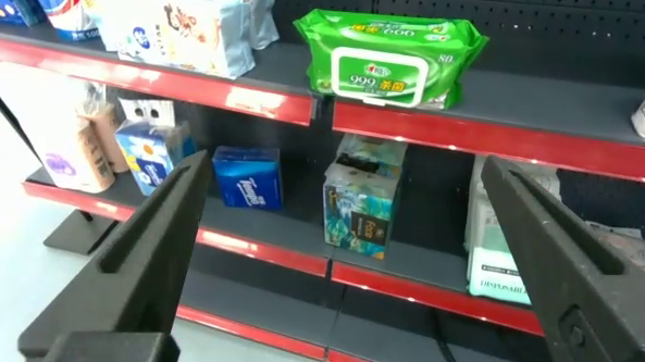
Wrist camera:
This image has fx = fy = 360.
distance from camera to pixel (322,80) - 47 cm.
true distance pixel (428,275) to pixel (322,80) - 46 cm.
shallower of pixel (543,27) and pixel (88,248) - Pixel (543,27).
farther target (pixel (174,124), pixel (47,228)) - Pixel (47,228).
viewer distance to pixel (428,275) - 72 cm.
lens-to-pixel (92,61) distance - 59 cm.
dist pixel (88,248) to pixel (174,124) - 101 cm.
